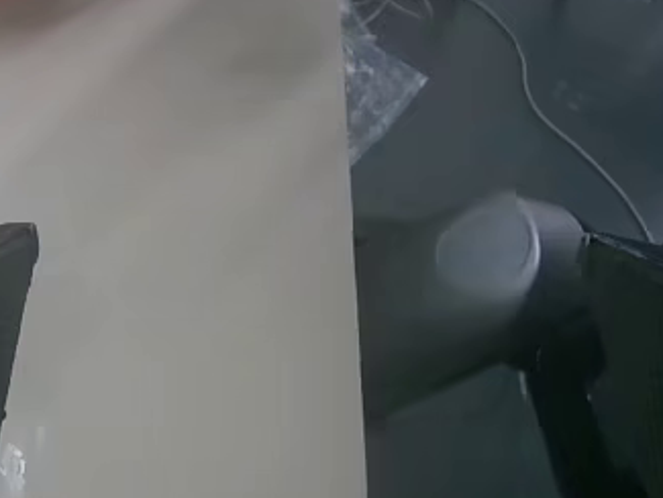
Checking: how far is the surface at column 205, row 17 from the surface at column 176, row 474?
23.3 cm
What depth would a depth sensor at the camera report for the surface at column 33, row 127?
33.8 cm
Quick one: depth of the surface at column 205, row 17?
40.4 cm
